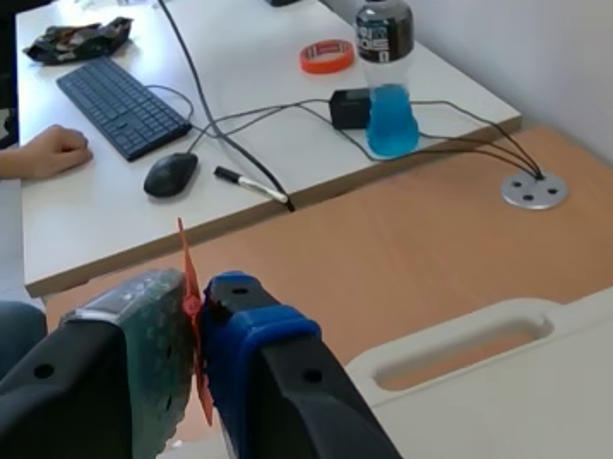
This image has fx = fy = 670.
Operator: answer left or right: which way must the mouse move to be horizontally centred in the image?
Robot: Right
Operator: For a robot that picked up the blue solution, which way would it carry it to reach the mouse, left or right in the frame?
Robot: Left
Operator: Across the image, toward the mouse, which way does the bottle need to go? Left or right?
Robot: Left
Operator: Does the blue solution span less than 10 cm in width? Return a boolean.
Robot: True
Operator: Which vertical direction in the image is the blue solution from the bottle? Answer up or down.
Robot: Down
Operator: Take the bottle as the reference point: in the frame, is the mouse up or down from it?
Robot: Down
